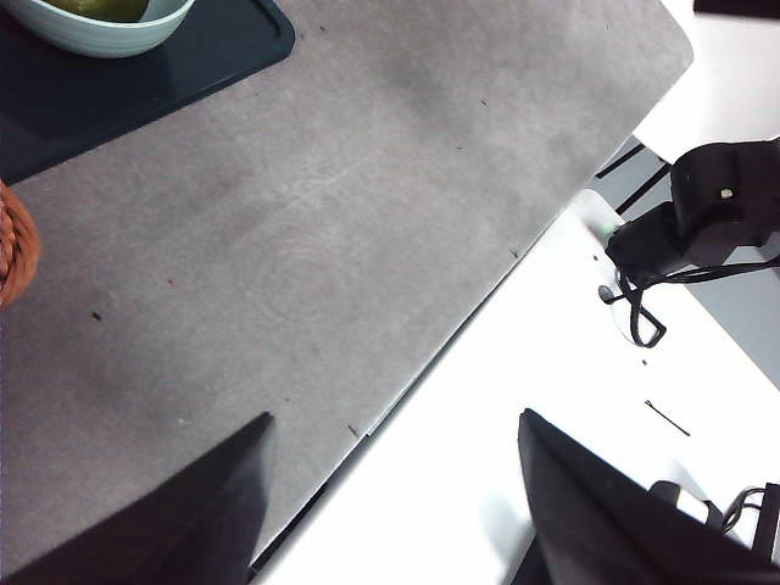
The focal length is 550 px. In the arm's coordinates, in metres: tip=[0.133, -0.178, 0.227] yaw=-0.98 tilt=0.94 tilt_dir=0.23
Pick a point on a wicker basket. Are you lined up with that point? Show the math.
Wicker basket: at (20, 244)
Going straight down, the gripper lands at: (226, 525)
Gap right in the image ~ -0.113 m
Gap up in the image ~ 0.099 m
Image right, in the arm's axes = (cos(yaw), sin(yaw)) = (cos(-0.98), sin(-0.98)) = (0.557, -0.830)
Image up, in the arm's axes = (-sin(yaw), cos(yaw)) = (0.830, 0.557)
Move = gap right * image right + gap up * image up = -0.113 * (0.557, -0.830) + 0.099 * (0.830, 0.557) = (0.019, 0.149) m
Target = tip + move = (0.133, -0.178) + (0.019, 0.149) = (0.152, -0.029) m
Length of the move = sqrt(0.019**2 + 0.149**2) = 0.150 m
Lined up (within 0.02 m)? 0.150 >= 0.02, so no
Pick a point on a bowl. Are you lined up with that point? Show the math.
Bowl: at (90, 37)
Going straight down, the gripper lands at: (226, 525)
Gap right in the image ~ -0.123 m
Gap up in the image ~ 0.253 m
Image right, in the arm's axes = (cos(yaw), sin(yaw)) = (cos(-0.98), sin(-0.98)) = (0.557, -0.830)
Image up, in the arm's axes = (-sin(yaw), cos(yaw)) = (0.830, 0.557)
Move = gap right * image right + gap up * image up = -0.123 * (0.557, -0.830) + 0.253 * (0.830, 0.557) = (0.141, 0.243) m
Target = tip + move = (0.133, -0.178) + (0.141, 0.243) = (0.274, 0.065) m
Length of the move = sqrt(0.141**2 + 0.243**2) = 0.281 m
Lined up (within 0.02 m)? 0.281 >= 0.02, so no
